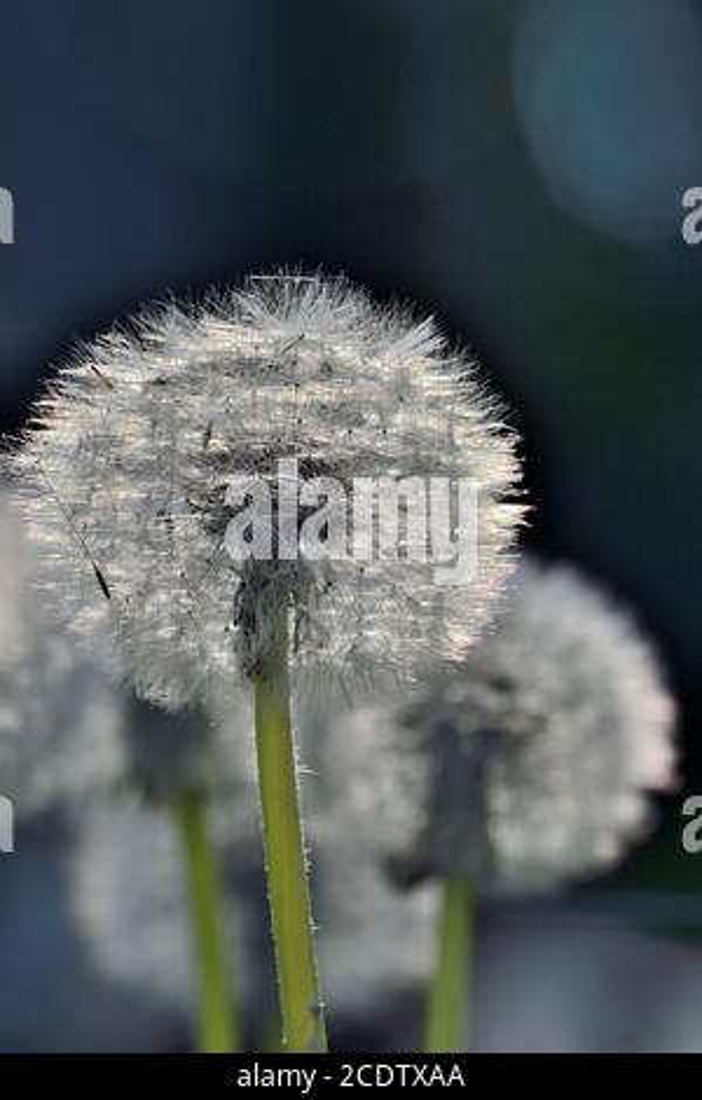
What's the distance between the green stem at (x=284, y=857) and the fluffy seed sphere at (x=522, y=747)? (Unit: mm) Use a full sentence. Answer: The distance separating the green stem at (x=284, y=857) and the fluffy seed sphere at (x=522, y=747) is roughly 113mm.
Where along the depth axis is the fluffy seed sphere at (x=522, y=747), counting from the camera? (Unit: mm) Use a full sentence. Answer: The distance from the camera to the fluffy seed sphere at (x=522, y=747) is 373mm.
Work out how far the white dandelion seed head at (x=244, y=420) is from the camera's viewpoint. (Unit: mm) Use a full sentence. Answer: The photo places the white dandelion seed head at (x=244, y=420) at a depth of 277mm.
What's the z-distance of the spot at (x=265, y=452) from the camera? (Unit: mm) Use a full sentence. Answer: The spot at (x=265, y=452) sits 278mm from the camera.
